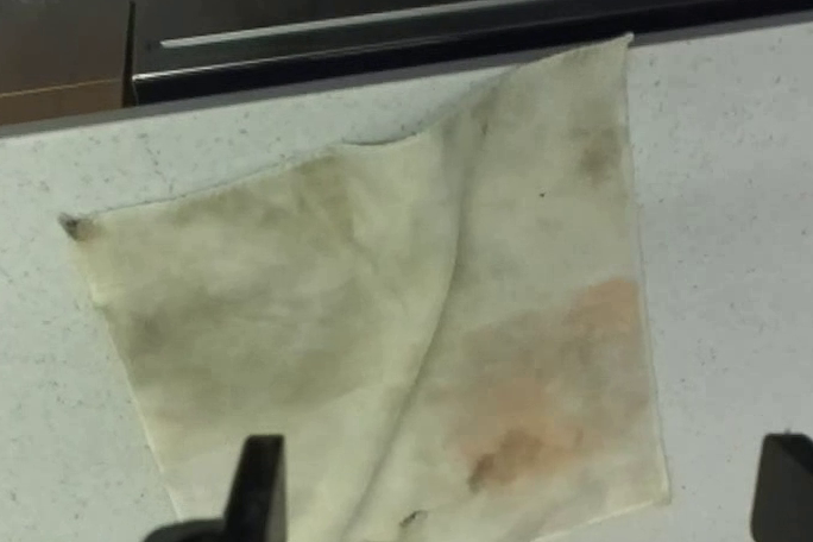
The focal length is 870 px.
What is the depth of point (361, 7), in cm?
59.7
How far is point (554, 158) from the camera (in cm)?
42.5
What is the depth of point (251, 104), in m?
0.391
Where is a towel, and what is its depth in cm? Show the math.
Location: (345, 314)
Opposite edges: (145, 435), (642, 273)
Size in the image = √((642 - 145)² + (435 - 273)²) = 523 px
Real size ≈ 27.7 cm
Depth = focal length · real size / size in the image = 870 · 27.7 / 523 = 46.1 cm
